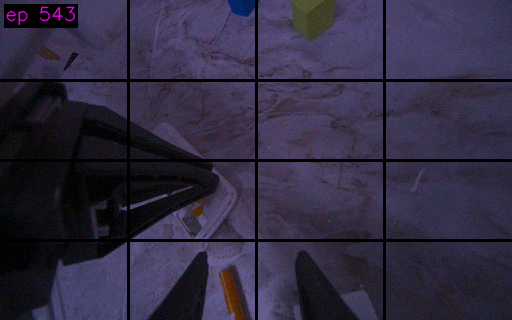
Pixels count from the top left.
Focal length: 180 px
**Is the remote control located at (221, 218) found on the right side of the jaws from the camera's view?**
No

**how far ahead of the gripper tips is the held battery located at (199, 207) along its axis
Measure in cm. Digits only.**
6.5

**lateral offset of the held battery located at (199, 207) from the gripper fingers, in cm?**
4.6 left

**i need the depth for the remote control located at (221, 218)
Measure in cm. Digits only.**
15.9

